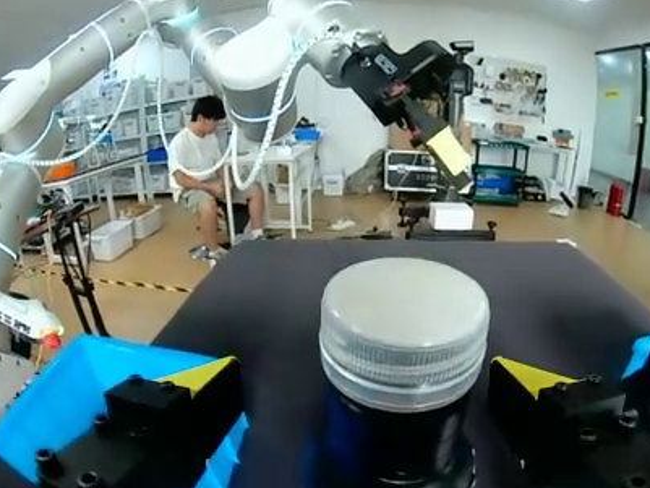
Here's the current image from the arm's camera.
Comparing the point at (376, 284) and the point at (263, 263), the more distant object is the point at (263, 263).
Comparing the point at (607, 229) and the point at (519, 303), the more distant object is the point at (607, 229).
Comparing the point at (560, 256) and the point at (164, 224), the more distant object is the point at (164, 224).
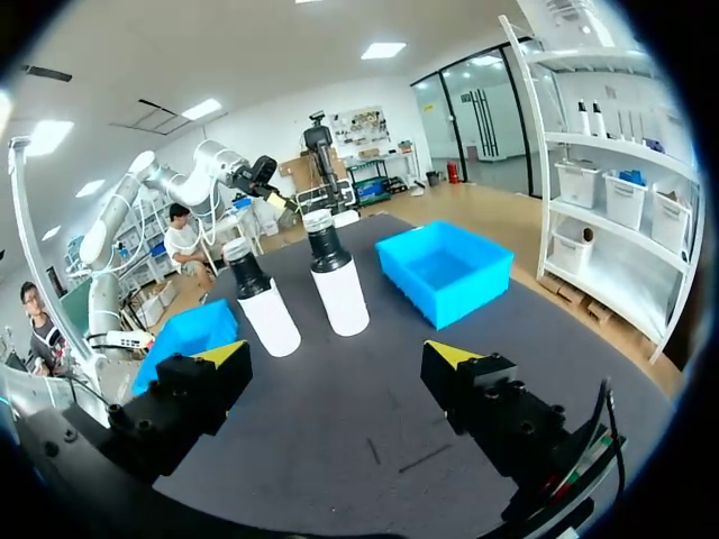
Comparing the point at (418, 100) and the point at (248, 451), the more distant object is the point at (418, 100).
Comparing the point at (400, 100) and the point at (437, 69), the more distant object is the point at (400, 100).
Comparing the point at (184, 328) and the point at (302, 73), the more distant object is the point at (302, 73).
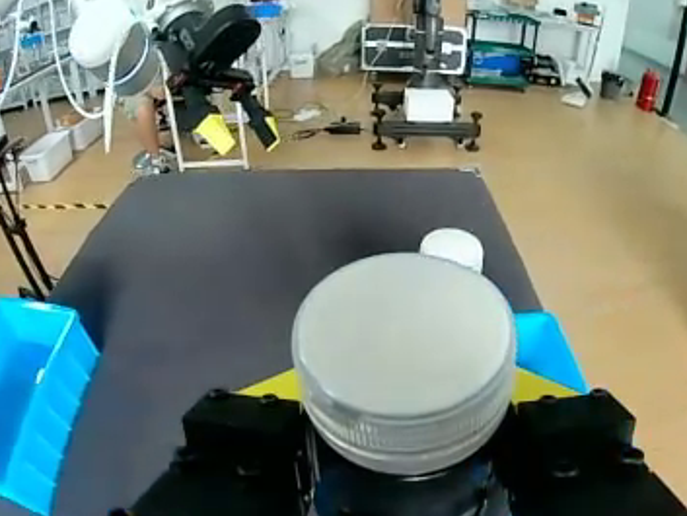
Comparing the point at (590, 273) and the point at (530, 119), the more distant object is the point at (530, 119).
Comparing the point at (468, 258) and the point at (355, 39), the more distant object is the point at (355, 39).
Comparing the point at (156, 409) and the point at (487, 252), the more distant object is the point at (487, 252).
